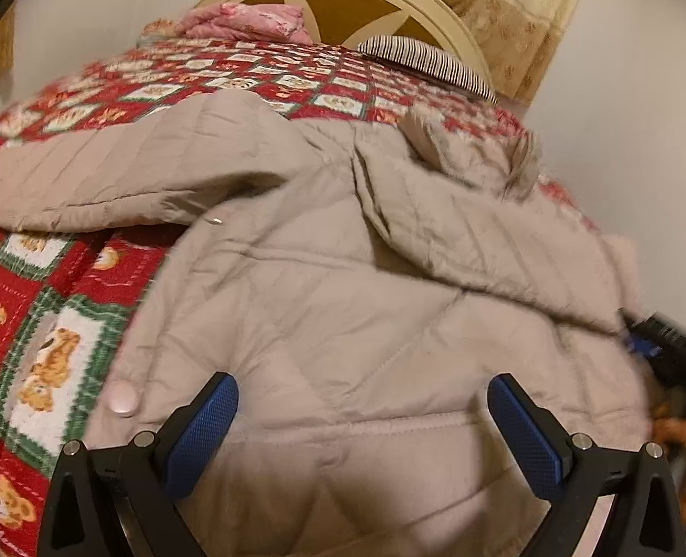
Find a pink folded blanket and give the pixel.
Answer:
(245, 23)

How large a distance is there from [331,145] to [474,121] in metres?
0.710

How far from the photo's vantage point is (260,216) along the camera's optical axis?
0.500 ft

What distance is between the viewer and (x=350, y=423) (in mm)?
107

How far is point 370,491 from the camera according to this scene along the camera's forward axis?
92mm

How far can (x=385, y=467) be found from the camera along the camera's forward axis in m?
0.098

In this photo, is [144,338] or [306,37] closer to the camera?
[144,338]

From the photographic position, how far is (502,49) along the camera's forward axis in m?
1.127

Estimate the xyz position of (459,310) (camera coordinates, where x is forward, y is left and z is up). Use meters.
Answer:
(0.147, -0.060, -0.017)

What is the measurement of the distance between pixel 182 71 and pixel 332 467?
2.178 feet

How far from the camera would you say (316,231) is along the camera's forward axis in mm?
156

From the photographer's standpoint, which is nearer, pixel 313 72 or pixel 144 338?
pixel 144 338

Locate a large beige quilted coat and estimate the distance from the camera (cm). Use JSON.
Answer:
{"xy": [338, 293], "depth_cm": 13.9}

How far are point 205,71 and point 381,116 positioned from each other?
361 millimetres

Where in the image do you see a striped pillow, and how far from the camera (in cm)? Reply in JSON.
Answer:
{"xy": [427, 60], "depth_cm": 100.2}

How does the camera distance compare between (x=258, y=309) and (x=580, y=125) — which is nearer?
(x=258, y=309)

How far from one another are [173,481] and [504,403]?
0.106 meters

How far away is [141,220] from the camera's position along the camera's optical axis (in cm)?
14.7

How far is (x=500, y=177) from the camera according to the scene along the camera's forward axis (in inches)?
13.74

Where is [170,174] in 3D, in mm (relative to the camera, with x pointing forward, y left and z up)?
(155, 107, 64)
